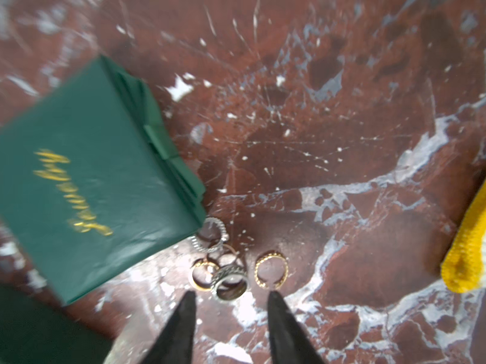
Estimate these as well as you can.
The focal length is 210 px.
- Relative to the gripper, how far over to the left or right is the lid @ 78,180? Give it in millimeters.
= left by 70
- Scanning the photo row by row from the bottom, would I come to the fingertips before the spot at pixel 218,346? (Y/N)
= N.
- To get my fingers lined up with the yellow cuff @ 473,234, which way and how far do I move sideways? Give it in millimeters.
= right by 130
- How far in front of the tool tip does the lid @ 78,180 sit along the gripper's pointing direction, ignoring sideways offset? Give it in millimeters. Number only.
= 21
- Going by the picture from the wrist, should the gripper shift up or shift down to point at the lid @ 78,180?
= up
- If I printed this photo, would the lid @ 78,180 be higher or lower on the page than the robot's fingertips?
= Higher.
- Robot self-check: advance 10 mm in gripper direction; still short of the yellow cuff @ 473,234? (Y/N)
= Y.
